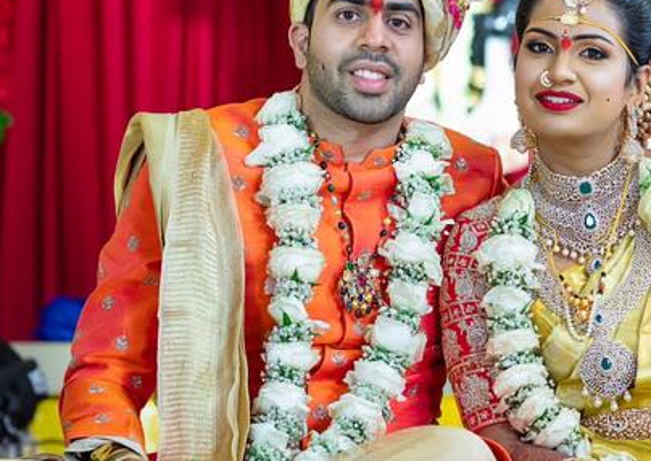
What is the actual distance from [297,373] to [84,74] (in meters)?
3.69

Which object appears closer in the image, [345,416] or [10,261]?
[345,416]

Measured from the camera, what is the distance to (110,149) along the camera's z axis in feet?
23.5

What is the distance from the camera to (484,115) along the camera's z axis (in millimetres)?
6890

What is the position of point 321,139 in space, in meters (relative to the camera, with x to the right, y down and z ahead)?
(-0.01, -0.18, 3.93)

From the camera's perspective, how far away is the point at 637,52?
3.69 meters

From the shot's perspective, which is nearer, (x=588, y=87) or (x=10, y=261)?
(x=588, y=87)

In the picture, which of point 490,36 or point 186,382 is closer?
point 186,382

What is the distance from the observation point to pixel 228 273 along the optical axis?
3.72 metres

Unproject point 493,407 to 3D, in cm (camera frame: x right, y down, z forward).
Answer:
(31, 32, 360)

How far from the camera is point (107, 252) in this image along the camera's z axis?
383 centimetres

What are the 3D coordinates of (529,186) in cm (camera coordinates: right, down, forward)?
(40, -9, 383)

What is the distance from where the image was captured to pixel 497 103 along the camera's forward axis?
6861 mm

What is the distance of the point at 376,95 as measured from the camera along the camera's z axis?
3.80m

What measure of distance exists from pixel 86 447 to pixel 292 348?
1.41 feet

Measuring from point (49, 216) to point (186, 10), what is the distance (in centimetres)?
90

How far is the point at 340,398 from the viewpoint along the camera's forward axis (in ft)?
12.1

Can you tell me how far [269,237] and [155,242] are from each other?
22cm

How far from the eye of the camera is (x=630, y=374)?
141 inches

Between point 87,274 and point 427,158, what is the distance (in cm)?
342

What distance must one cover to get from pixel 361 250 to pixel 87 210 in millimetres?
3399
